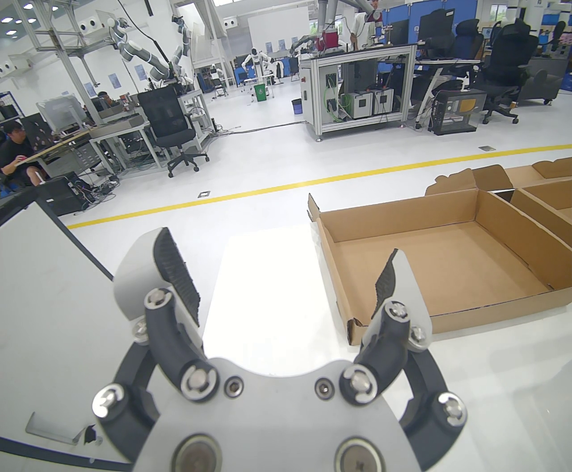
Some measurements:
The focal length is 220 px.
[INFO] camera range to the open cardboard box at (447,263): 35 centimetres
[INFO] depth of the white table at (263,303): 36 centimetres
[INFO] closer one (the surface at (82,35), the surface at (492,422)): the surface at (492,422)
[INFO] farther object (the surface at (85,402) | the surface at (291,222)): the surface at (291,222)
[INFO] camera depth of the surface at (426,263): 35 centimetres
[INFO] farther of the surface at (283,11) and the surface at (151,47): the surface at (283,11)
